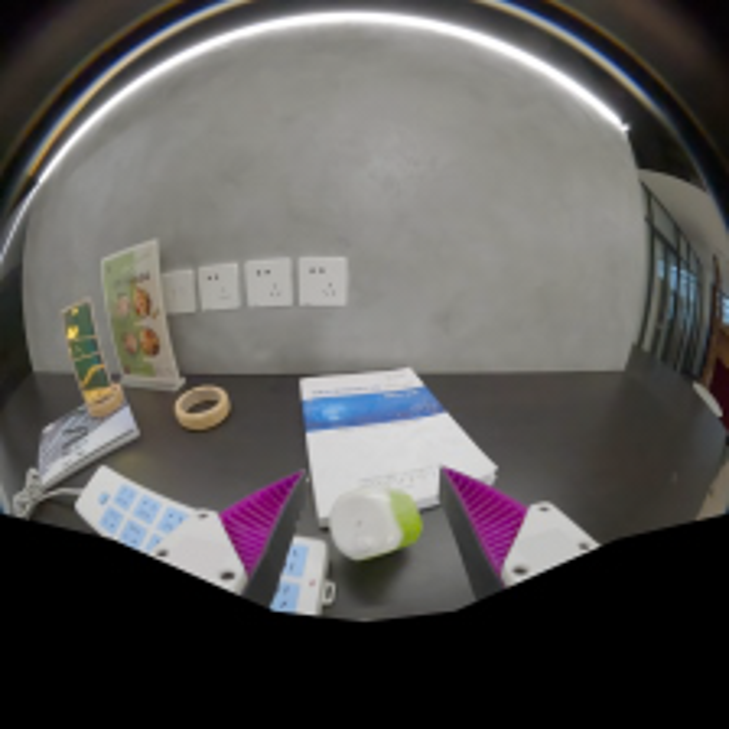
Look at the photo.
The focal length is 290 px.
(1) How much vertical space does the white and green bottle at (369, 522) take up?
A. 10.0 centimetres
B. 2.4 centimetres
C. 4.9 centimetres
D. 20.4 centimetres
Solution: A
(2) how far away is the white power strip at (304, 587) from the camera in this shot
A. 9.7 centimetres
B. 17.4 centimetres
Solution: B
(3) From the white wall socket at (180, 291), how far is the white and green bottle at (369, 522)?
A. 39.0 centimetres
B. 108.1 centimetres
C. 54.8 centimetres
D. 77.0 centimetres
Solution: C
